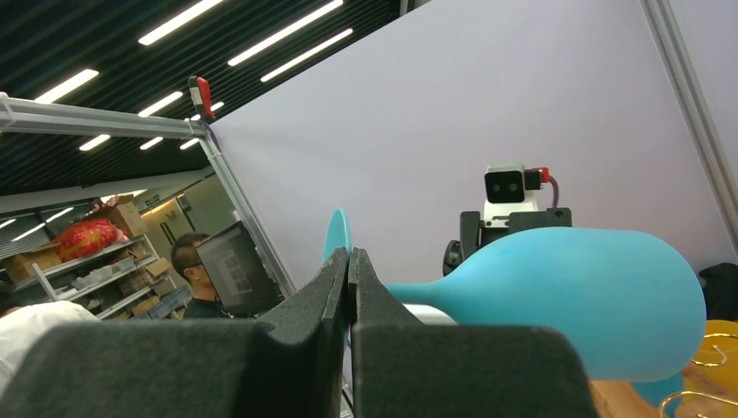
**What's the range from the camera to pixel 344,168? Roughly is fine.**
90 cm

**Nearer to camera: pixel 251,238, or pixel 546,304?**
pixel 546,304

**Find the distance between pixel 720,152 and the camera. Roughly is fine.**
81 cm

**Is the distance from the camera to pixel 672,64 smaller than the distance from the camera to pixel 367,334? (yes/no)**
no

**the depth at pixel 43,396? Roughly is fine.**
3 cm

